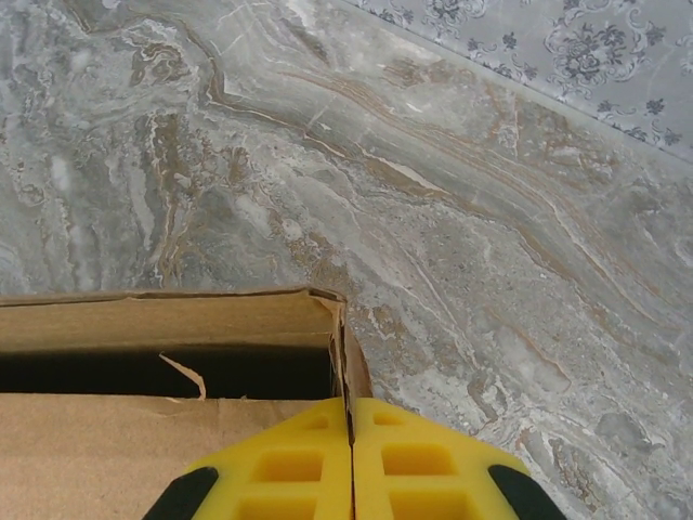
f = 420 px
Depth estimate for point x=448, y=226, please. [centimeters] It's roughly 29.4 cm from the lens.
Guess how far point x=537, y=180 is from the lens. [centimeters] It's about 30.4 cm away.
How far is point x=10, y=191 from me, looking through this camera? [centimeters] Maybe 31.7 cm.
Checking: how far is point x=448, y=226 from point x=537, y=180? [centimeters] ~7.6 cm
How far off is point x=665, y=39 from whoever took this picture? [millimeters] 265 mm or so.
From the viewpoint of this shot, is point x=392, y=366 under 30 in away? Yep
